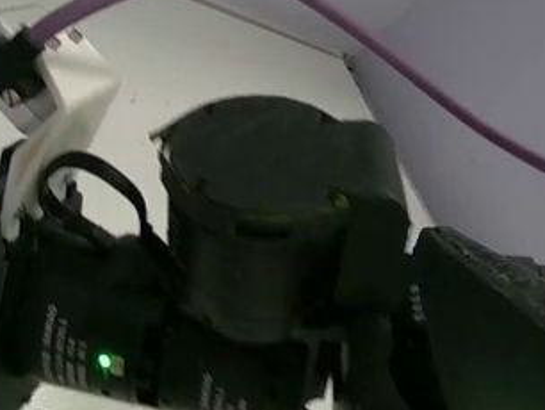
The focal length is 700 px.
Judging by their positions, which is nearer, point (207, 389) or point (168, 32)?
point (207, 389)

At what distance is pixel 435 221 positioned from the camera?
98.3 cm

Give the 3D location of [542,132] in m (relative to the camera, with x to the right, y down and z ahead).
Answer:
(0.341, -0.092, 0.897)

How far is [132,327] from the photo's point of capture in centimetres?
22.4

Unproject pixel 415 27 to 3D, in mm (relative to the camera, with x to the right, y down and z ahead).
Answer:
(212, -263, 1031)

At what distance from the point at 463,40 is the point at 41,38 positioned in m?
0.86

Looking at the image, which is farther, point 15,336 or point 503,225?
point 503,225

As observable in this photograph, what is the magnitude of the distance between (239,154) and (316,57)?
0.79m

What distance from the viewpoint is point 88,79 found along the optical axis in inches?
9.12

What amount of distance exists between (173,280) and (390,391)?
7.5cm

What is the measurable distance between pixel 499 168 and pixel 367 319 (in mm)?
776

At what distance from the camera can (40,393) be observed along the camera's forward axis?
0.40 meters

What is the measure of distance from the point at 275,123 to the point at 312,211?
3.6 cm

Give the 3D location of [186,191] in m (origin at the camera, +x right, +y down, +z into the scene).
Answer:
(-0.022, -0.004, 0.177)

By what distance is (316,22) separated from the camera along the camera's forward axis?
0.98 m

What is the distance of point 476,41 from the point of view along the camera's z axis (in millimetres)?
966

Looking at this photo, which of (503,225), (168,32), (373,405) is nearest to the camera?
(373,405)

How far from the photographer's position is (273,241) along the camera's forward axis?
177 mm

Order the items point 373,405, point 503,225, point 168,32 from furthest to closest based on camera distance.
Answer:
point 503,225
point 168,32
point 373,405

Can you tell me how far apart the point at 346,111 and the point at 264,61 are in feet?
0.48

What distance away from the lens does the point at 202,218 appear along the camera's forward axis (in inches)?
6.95

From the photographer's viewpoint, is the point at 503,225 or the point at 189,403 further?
the point at 503,225

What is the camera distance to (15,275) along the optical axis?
225 millimetres
